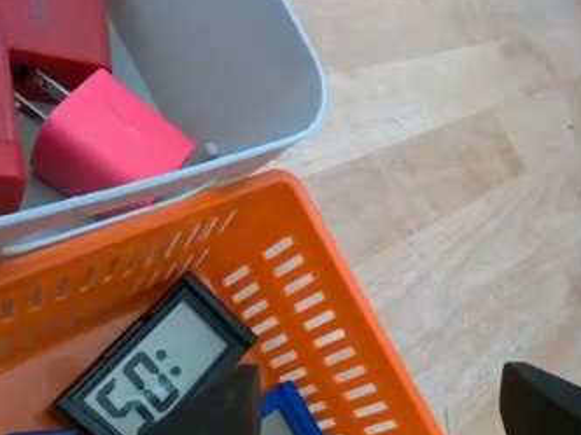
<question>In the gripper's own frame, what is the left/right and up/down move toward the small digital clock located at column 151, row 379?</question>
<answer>You'd move 68 mm to the left and 37 mm down.</answer>
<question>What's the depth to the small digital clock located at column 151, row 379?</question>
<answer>Somewhere near 185 mm.</answer>
